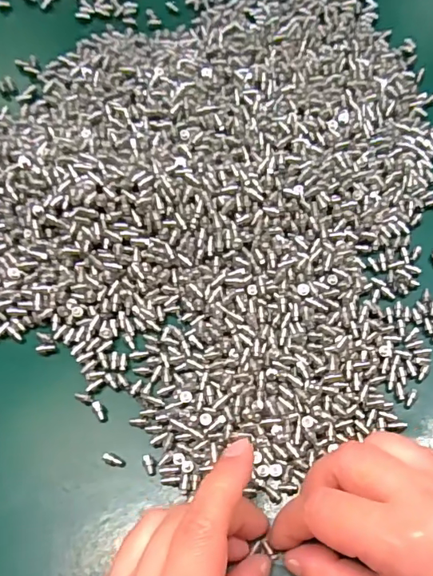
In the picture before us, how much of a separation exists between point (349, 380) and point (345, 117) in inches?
6.96

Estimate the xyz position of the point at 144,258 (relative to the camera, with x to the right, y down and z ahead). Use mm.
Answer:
(-38, -13, 294)

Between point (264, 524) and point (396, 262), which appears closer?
point (264, 524)

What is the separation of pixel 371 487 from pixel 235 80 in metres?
0.271

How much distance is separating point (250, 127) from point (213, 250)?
0.287 ft

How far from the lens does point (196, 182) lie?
0.301 meters

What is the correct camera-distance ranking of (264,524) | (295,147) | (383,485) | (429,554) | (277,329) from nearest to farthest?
(429,554) < (383,485) < (264,524) < (277,329) < (295,147)

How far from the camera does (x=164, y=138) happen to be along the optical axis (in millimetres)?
330

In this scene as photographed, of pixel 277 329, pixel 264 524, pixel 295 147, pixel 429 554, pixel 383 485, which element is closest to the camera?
pixel 429 554

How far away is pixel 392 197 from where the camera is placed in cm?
30.4

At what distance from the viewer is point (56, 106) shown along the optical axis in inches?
14.52

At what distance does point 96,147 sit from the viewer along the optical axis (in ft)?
1.054

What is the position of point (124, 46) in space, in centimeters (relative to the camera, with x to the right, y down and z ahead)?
(-5.6, -15.4, 39.0)

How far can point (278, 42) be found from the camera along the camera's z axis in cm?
37.7

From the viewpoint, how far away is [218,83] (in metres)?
0.350

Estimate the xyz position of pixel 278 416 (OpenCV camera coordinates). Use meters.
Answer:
(0.031, 0.064, 0.234)

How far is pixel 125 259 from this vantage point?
29.3 cm

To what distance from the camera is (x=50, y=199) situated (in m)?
0.308

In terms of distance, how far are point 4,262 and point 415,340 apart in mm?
233

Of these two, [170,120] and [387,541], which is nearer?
[387,541]

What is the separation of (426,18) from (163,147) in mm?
220

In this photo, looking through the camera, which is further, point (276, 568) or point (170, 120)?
point (170, 120)

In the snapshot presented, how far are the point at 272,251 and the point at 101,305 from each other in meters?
0.098
